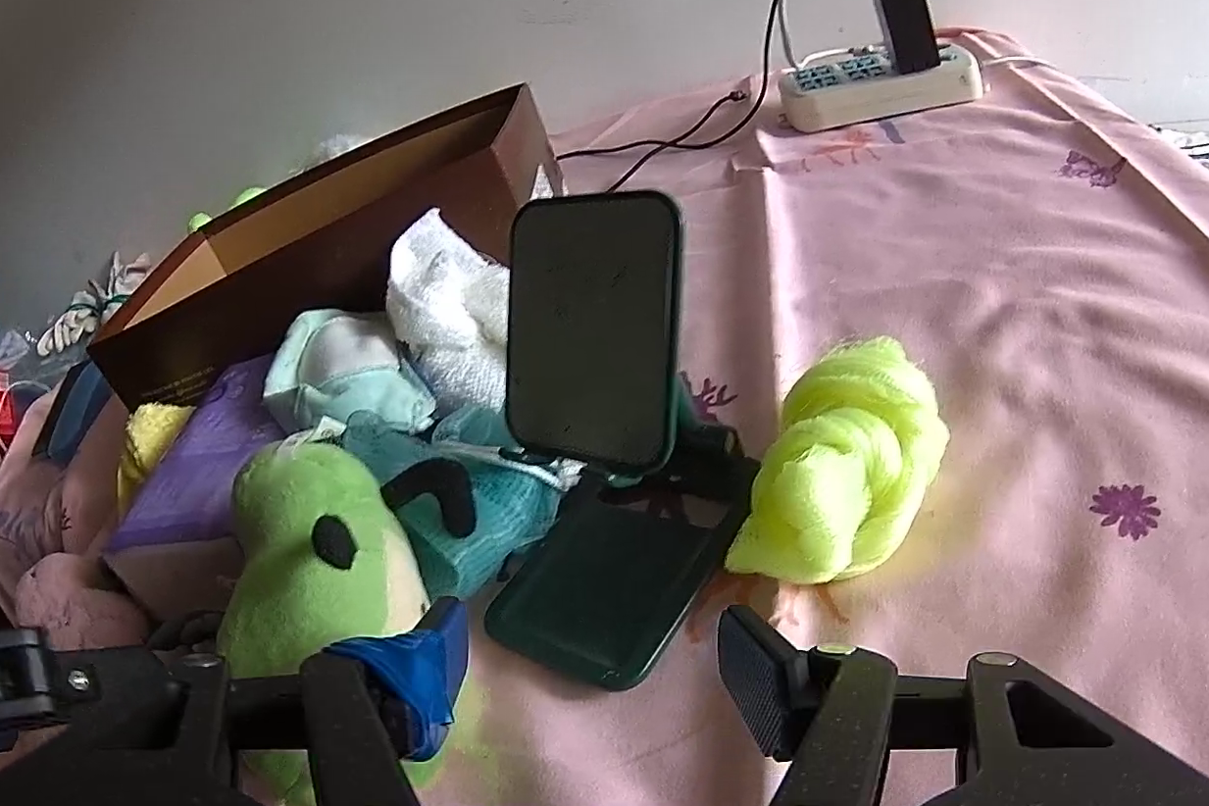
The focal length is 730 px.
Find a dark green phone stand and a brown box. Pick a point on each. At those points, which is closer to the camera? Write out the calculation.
Dark green phone stand: at (657, 507), depth ≈ 27.7 cm
Brown box: at (303, 246), depth ≈ 36.4 cm
Compare the depths: 27.7 < 36.4
Closer: dark green phone stand
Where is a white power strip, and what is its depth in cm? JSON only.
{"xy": [853, 86], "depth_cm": 50.6}
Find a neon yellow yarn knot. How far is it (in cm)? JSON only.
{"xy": [847, 472], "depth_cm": 20.6}
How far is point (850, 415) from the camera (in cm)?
21.8
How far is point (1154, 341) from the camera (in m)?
0.244
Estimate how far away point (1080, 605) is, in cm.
18.2
